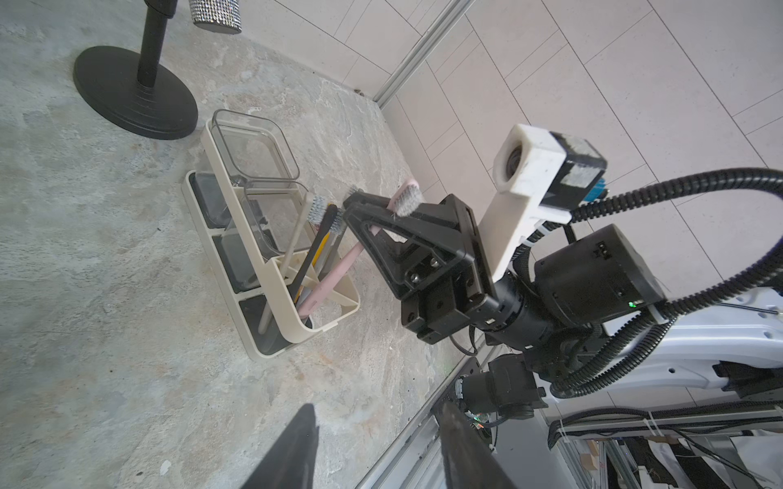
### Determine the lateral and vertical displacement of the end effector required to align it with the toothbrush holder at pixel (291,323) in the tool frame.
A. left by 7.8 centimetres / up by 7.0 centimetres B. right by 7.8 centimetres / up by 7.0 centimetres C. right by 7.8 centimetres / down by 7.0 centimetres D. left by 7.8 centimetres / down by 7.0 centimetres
D.

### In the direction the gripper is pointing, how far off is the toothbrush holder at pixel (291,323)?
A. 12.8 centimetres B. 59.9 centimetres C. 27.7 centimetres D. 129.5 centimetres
A.

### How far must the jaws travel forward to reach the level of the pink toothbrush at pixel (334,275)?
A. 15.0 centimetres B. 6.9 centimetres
A.

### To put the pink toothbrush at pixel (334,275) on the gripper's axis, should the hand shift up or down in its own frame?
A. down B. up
A.

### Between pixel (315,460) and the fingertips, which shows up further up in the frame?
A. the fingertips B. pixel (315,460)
A.

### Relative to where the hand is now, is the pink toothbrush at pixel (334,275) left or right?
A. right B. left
B.

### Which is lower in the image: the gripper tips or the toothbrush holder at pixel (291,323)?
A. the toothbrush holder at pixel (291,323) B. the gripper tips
B.

